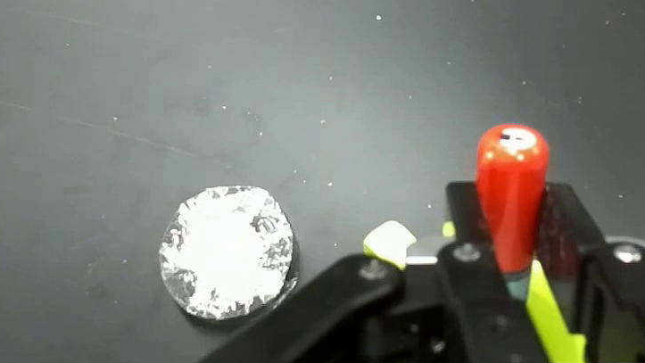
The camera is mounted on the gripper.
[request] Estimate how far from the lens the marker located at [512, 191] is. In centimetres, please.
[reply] 15.8 cm.
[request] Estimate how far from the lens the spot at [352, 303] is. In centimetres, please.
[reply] 11.2 cm.
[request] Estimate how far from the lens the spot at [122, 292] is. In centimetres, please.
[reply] 37.2 cm.
